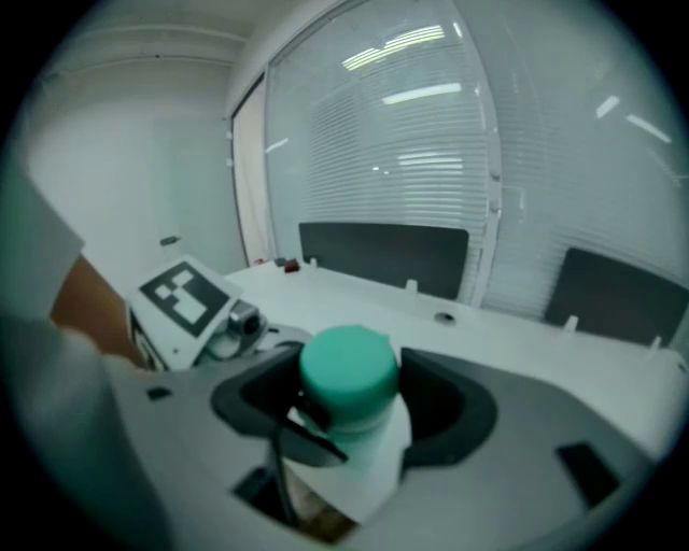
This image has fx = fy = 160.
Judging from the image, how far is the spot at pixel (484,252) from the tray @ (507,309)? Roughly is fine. I don't see the tray anywhere in the frame.
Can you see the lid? yep
